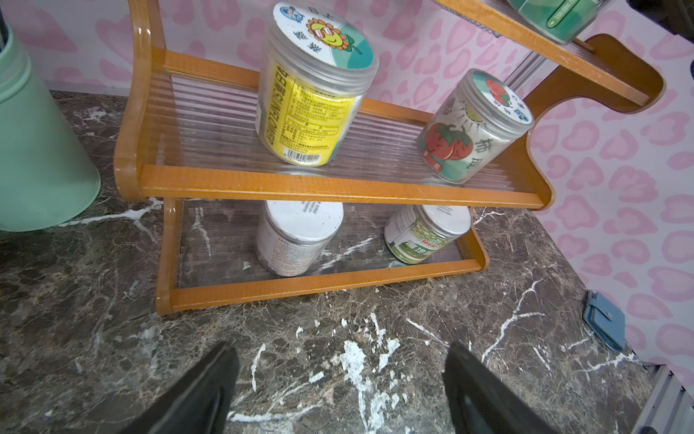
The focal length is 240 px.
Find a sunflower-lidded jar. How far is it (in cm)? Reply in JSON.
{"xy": [319, 68], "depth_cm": 15.3}
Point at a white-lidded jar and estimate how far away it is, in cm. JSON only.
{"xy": [297, 226], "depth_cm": 23.1}
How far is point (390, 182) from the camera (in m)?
0.25
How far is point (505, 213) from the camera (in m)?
0.60
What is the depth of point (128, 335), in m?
0.24
